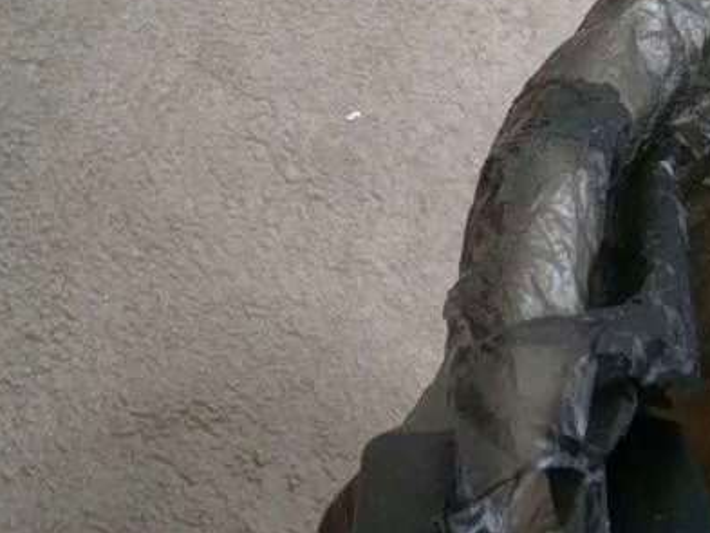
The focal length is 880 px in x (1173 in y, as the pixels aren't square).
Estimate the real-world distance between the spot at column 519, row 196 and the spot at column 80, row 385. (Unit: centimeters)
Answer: about 27.0 centimeters
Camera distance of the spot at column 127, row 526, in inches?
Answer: about 13.7 inches
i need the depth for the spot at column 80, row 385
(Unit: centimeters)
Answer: about 36.3 centimeters
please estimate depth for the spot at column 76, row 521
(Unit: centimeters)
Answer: about 34.5 centimeters
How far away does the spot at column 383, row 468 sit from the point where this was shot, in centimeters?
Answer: about 12.7 centimeters
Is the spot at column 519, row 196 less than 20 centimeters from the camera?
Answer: yes
